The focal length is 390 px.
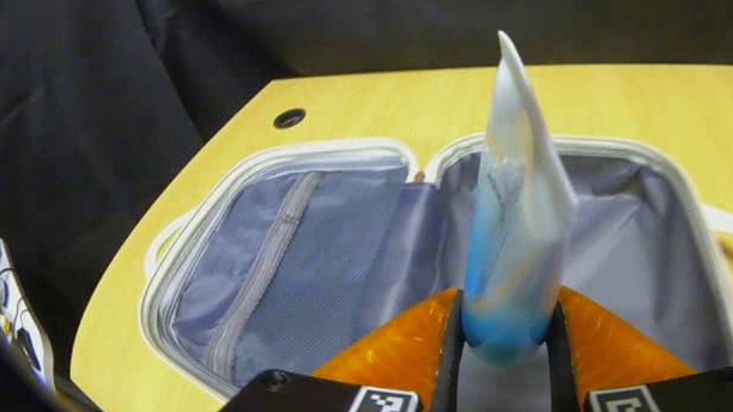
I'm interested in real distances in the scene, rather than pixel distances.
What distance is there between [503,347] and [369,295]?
0.122 metres

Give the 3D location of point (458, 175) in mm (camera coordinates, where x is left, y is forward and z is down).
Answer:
(-75, 303, -28)

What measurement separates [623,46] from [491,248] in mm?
487

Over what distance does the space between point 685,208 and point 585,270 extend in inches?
3.62

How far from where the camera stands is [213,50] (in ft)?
2.205

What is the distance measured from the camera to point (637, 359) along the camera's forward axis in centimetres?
7.6

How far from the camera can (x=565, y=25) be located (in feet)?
1.292

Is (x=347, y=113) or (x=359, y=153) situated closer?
(x=359, y=153)

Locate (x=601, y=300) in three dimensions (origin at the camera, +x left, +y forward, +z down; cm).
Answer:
(-15.6, 22.6, 8.5)

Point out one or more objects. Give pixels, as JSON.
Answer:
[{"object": "white-blue tube", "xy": [515, 222]}]

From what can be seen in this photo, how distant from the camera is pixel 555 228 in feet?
0.277

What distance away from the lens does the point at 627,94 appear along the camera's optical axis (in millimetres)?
372

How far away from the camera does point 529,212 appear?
8.7cm

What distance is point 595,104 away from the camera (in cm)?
37.7

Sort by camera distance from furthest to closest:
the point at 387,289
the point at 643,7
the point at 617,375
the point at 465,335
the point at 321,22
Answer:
the point at 321,22, the point at 643,7, the point at 387,289, the point at 465,335, the point at 617,375

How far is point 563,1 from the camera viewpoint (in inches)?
14.44

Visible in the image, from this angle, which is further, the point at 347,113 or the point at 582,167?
the point at 347,113

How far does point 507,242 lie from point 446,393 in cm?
4.9
